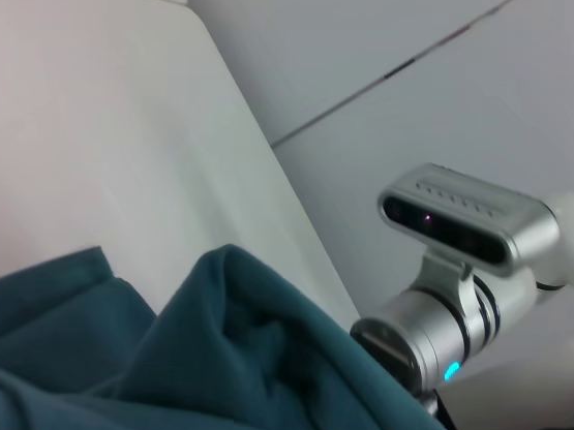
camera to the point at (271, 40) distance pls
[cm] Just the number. 80.2
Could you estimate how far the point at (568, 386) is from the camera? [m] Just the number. 2.196
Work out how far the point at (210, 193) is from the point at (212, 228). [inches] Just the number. 1.7
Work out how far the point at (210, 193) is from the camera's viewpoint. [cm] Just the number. 62.2
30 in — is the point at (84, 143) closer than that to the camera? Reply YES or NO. YES
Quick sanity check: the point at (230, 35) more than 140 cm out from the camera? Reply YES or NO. NO
